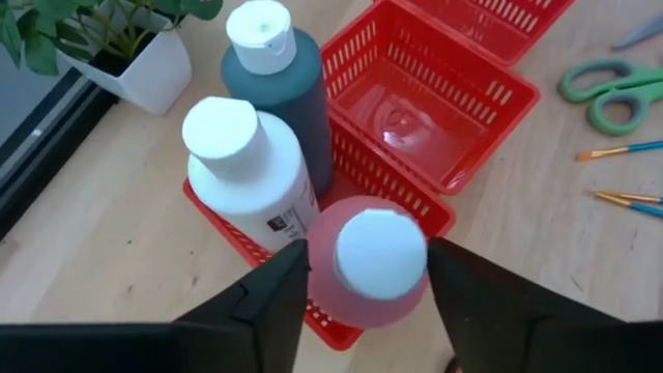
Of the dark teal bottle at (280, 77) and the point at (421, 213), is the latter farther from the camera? Yep
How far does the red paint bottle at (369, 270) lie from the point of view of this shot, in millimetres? 98 millimetres
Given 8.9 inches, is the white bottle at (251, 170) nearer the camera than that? Yep
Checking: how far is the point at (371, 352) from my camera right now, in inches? 9.5 inches
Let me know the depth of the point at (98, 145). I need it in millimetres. 311 millimetres
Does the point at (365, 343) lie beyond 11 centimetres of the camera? Yep
